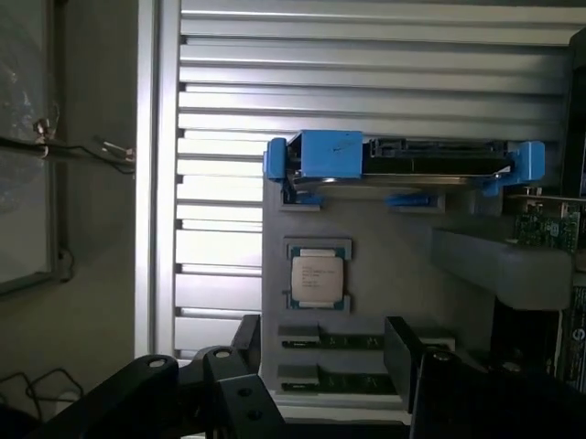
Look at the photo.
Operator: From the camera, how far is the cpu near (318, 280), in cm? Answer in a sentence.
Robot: I'd say 29.8cm.
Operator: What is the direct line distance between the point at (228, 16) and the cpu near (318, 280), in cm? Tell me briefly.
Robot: approx 23.8cm
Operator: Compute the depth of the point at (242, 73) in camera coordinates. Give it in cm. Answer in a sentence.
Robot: The point at (242, 73) sits about 31.1cm away.
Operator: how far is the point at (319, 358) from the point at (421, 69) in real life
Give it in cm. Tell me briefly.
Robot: Approximately 26.5cm.
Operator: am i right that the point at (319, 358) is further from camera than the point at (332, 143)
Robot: yes
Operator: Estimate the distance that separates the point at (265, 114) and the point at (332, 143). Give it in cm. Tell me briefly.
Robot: 17.6cm or so.
